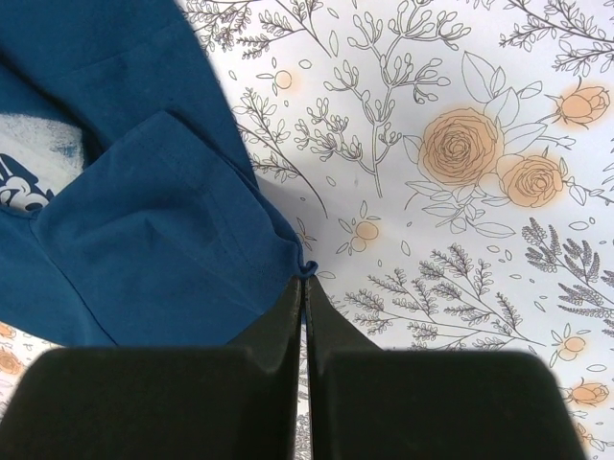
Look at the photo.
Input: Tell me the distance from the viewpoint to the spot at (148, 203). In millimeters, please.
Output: Estimated at 227mm.
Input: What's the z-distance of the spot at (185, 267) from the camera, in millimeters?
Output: About 240mm.
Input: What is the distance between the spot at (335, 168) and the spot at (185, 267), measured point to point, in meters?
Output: Approximately 0.114m.
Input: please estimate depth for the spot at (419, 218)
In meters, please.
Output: 0.209m or so.
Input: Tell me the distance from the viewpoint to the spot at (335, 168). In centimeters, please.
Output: The spot at (335, 168) sits about 20.7cm away.
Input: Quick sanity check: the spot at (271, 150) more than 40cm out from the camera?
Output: nope
